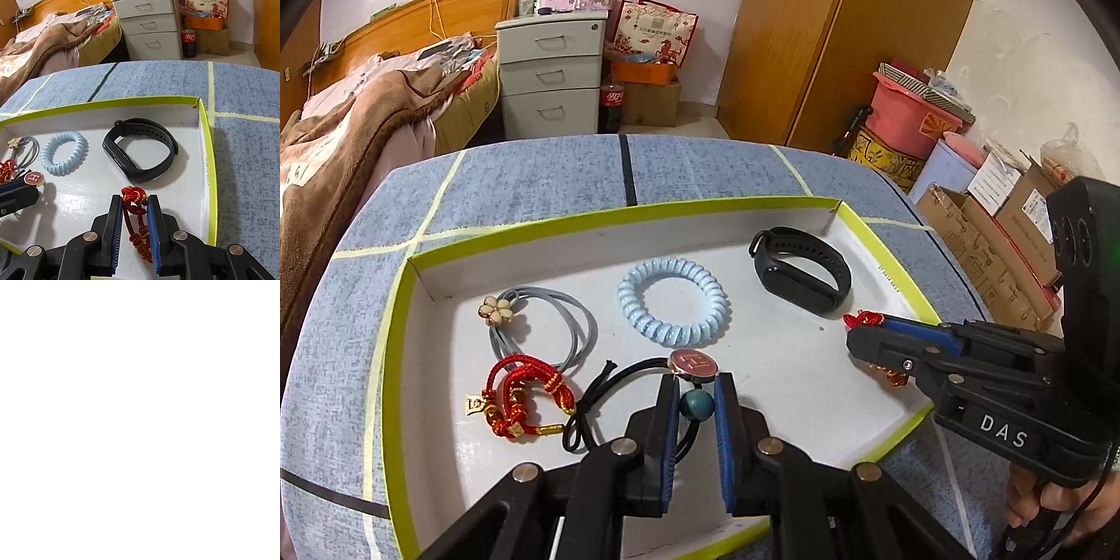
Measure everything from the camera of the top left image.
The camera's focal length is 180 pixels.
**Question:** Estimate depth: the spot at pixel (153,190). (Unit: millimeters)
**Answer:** 140 millimetres.

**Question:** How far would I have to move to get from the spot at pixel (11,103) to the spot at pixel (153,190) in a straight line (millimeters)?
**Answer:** Somewhere around 357 millimetres.

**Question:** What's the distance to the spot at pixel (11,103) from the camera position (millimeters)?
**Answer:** 317 millimetres, roughly.

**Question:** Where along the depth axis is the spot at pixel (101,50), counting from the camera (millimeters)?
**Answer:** Roughly 1010 millimetres from the viewpoint.

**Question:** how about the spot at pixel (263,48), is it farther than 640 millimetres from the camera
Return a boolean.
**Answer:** true

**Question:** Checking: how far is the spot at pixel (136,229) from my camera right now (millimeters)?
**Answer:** That's 119 millimetres.

